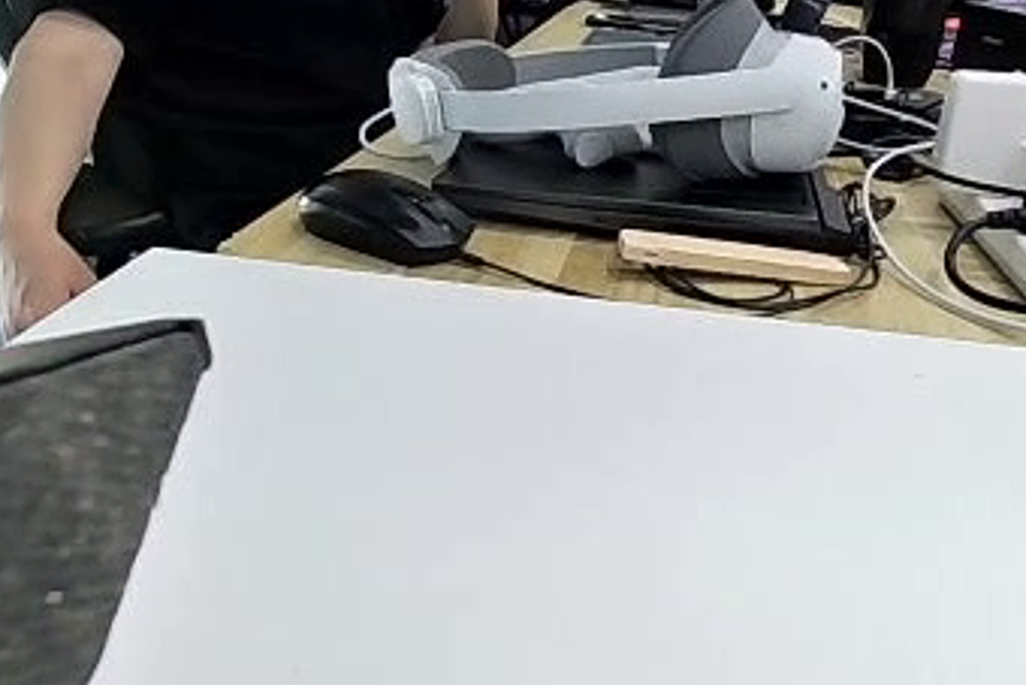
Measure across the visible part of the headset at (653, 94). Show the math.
True span ≈ 28.2 cm
Edges: (396, 124), (839, 73)
Apparent span = √((839 − 396)² + (124 − 73)²) = 446 px
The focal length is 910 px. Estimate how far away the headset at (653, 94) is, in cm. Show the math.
Distance from the camera = focal length × true span ÷ apparent span = 910 × 28.2 ÷ 446 = 57.5 cm
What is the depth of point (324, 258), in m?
0.51
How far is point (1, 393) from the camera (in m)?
0.06
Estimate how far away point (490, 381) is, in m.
0.40
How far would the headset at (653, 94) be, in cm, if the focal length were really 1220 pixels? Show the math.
Distance from the camera = focal length × true span ÷ apparent span = 1220 × 28.2 ÷ 446 = 77.1 cm
